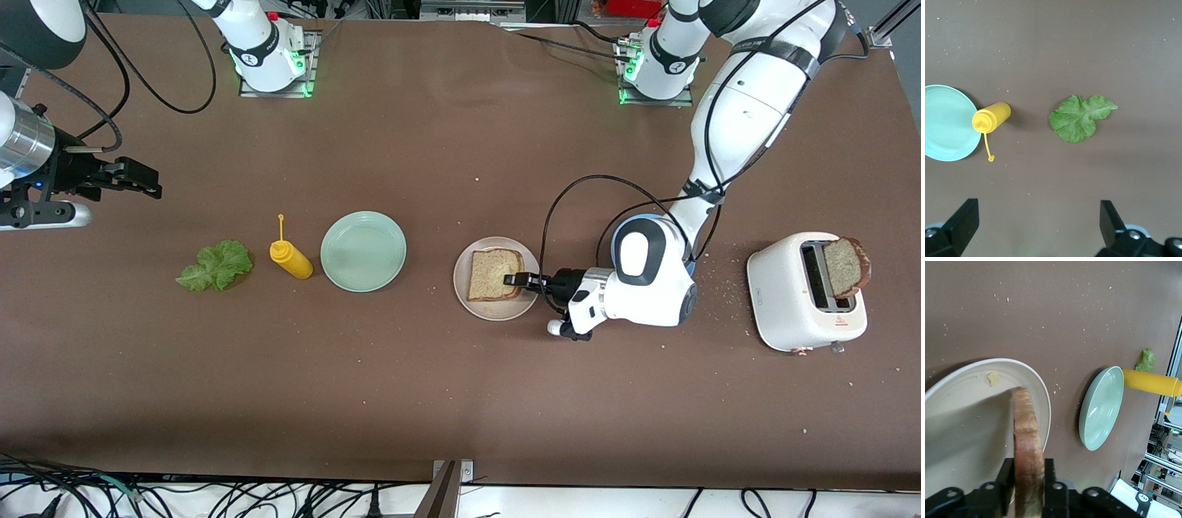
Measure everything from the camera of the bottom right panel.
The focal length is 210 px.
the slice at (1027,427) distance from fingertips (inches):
1.3
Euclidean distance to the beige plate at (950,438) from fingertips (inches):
3.5
